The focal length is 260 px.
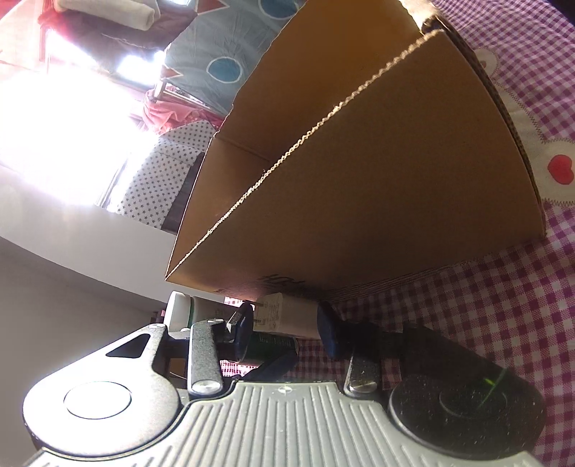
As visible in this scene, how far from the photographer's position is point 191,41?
1.13m

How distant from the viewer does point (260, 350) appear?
18.5cm

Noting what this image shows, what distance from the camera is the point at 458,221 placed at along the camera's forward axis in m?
0.08

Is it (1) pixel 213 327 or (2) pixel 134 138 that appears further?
(2) pixel 134 138

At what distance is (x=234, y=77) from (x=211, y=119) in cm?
40.4

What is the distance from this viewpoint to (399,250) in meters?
0.11

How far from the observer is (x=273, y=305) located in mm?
180

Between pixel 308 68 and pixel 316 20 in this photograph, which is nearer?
pixel 316 20

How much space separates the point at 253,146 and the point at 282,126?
56 mm

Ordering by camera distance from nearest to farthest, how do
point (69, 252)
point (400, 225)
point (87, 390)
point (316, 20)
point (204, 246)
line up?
point (87, 390) → point (400, 225) → point (204, 246) → point (316, 20) → point (69, 252)

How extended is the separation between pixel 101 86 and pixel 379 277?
2.40 m

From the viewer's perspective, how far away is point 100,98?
152.5cm

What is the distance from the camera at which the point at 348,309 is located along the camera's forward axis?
179 mm

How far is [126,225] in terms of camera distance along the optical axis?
0.91 m

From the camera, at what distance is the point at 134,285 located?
0.86m

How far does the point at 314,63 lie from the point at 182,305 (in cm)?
25.4

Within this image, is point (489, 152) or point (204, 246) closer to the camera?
point (489, 152)

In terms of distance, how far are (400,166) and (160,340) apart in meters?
0.09

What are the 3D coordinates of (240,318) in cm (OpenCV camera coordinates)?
(-1.9, 3.1, 10.9)

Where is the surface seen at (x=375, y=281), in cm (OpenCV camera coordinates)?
(5.1, 2.1, 14.7)

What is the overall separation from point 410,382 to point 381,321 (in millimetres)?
99

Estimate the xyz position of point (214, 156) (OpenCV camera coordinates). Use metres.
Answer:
(-0.094, -0.117, 0.329)

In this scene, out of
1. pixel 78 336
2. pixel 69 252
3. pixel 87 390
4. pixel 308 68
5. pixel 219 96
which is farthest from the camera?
pixel 219 96
